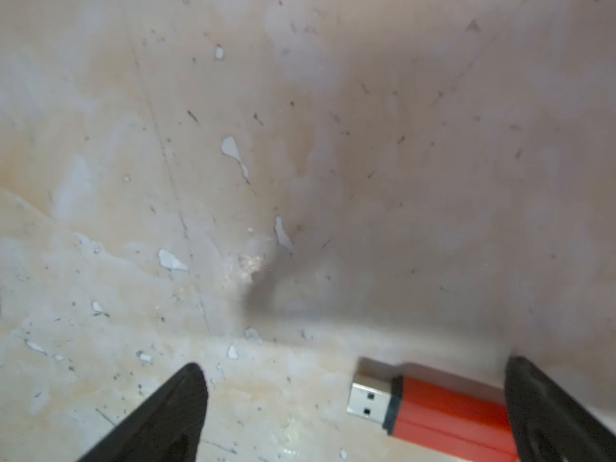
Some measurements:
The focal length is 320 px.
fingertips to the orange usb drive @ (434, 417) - 3 cm
